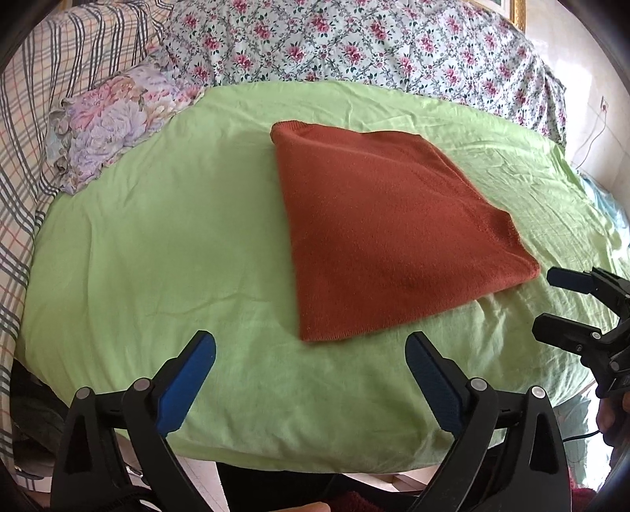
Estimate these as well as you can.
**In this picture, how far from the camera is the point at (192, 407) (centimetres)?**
13

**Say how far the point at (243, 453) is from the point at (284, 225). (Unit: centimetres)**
20

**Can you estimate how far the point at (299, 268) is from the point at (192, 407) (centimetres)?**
13

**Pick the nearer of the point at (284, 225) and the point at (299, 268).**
point at (299, 268)

